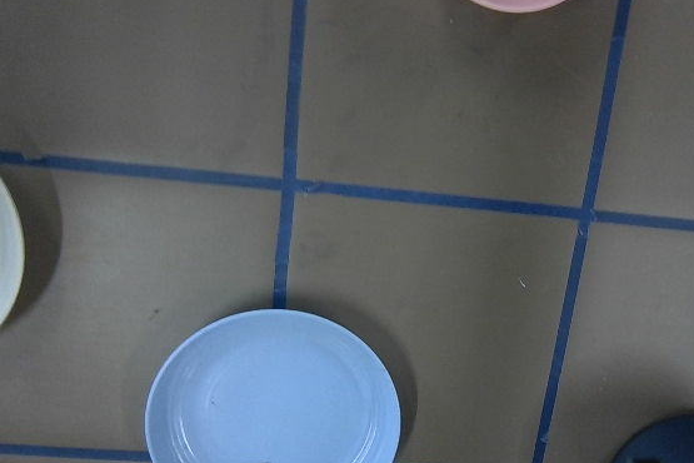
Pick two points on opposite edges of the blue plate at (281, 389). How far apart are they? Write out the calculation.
Actual span ≈ 20.0 cm
Edge pixels: (150, 393), (396, 446)
Apparent span = √((396 - 150)² + (446 - 393)²) = 252 px
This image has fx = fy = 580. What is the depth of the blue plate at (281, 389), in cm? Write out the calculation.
Depth = focal length × actual span / apparent span = 580 × 20.0 / 252 = 46.0 cm
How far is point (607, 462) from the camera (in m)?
0.531
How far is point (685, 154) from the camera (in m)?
0.471
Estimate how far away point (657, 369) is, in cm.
51.4
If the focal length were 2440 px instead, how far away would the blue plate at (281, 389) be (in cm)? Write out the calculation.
Depth = focal length × actual span / apparent span = 2440 × 20.0 / 252 = 193.7 cm
